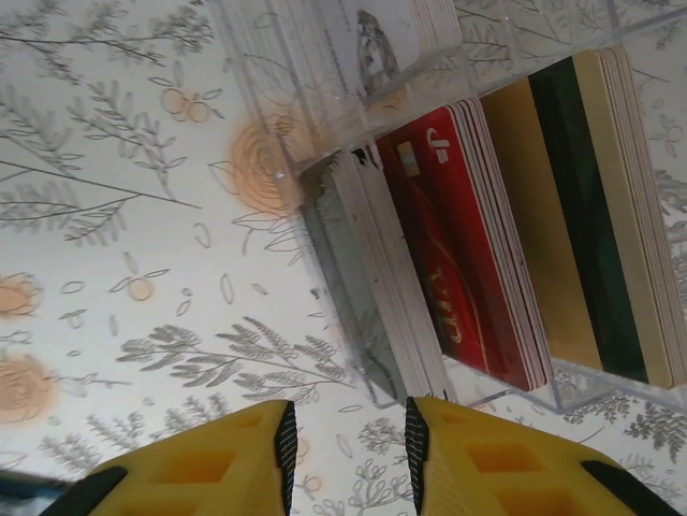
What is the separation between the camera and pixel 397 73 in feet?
0.39

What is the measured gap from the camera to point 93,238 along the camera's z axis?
0.549 ft

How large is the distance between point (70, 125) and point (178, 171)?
0.04m

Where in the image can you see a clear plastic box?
(312,106)

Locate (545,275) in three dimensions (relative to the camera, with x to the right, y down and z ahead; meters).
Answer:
(0.060, 0.005, 0.125)

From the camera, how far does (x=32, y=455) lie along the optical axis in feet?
0.57

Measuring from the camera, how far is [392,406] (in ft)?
0.65

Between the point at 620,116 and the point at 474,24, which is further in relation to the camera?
the point at 474,24

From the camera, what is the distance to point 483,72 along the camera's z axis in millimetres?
187

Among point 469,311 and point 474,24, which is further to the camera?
point 474,24

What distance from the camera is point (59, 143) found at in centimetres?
16.1

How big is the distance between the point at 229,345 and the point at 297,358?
1.21 inches

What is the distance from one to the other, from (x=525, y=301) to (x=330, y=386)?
0.10m

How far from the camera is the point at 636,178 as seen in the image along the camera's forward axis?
95 mm

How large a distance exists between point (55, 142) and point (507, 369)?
18.4 cm

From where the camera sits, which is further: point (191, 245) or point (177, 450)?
point (191, 245)

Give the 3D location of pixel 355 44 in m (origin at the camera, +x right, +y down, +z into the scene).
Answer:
(0.003, -0.067, 0.131)

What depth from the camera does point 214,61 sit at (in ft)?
0.55
